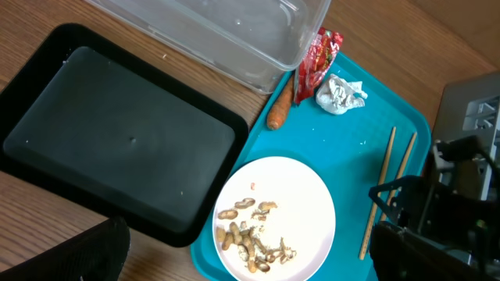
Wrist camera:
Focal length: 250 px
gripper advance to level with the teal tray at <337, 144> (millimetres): 311
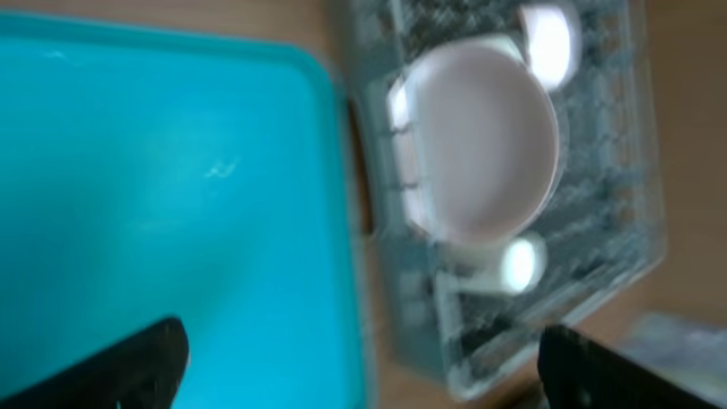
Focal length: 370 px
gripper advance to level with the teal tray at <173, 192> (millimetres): 211
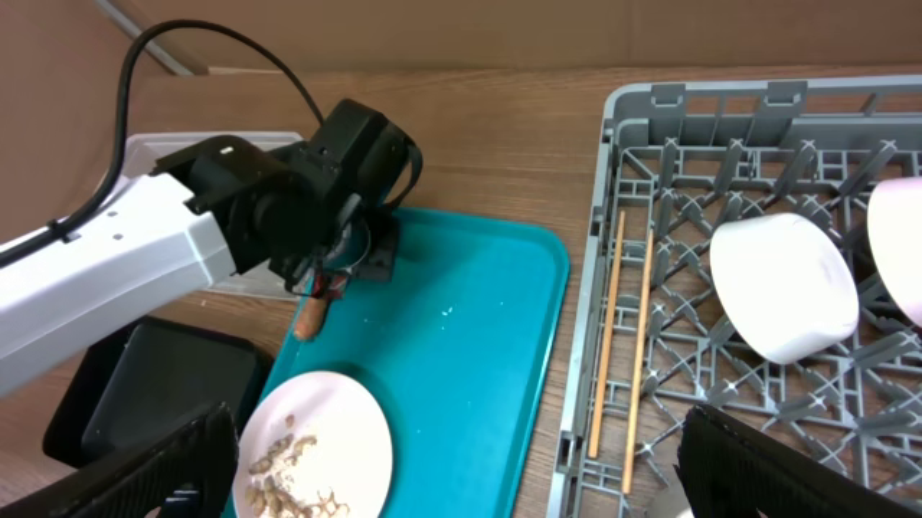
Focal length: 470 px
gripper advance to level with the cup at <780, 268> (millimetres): 225
